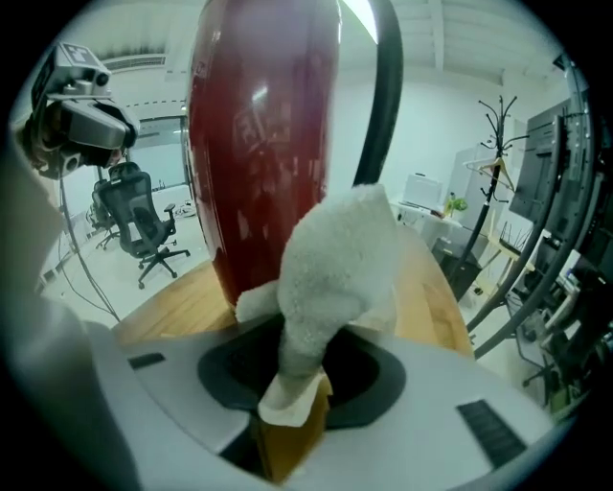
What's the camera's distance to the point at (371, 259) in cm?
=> Close to 6.2 cm.
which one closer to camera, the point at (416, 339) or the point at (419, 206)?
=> The point at (416, 339) sits closer.
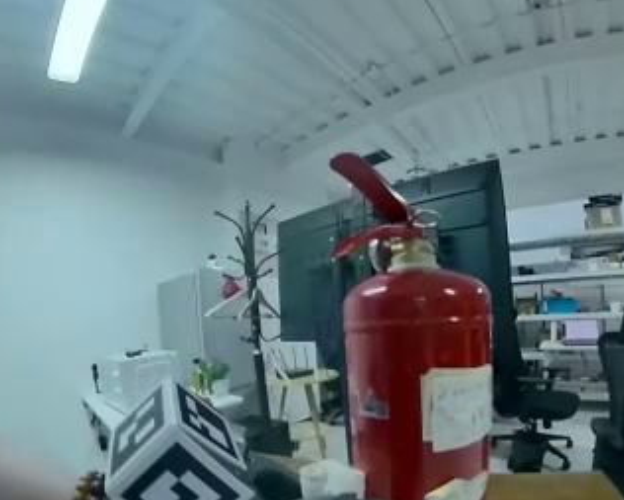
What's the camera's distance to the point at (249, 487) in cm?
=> Close to 14.0 cm.
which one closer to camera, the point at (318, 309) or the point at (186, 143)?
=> The point at (318, 309) sits closer.
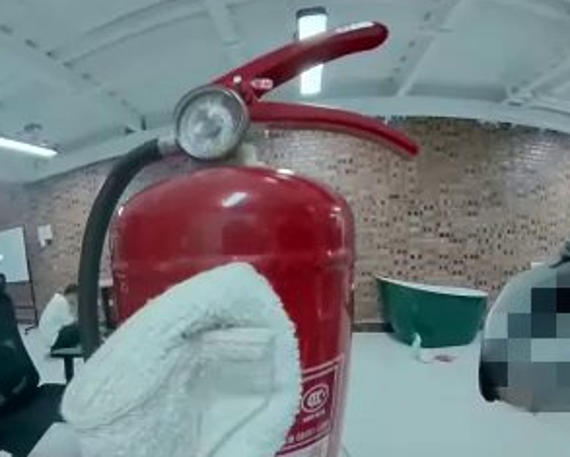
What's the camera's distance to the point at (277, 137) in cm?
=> Close to 359.7 cm.
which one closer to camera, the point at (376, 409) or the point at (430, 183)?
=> The point at (376, 409) sits closer.
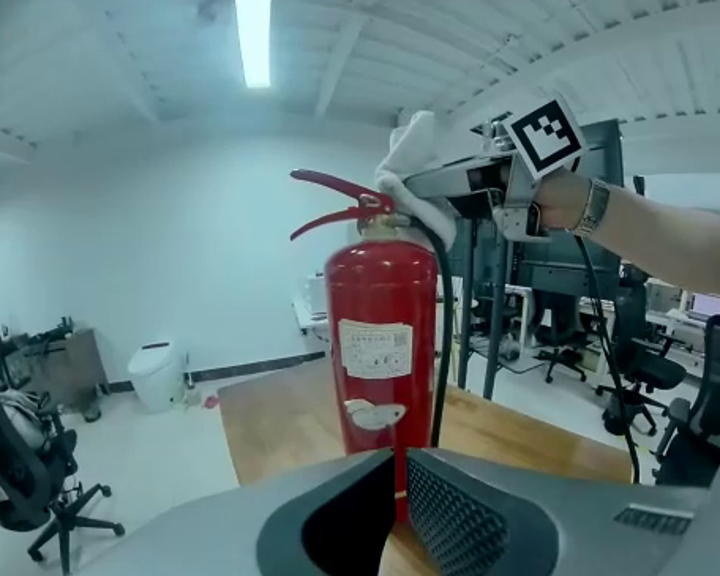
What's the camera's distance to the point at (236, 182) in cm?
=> Close to 223.5 cm.
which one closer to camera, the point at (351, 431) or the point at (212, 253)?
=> The point at (351, 431) sits closer.
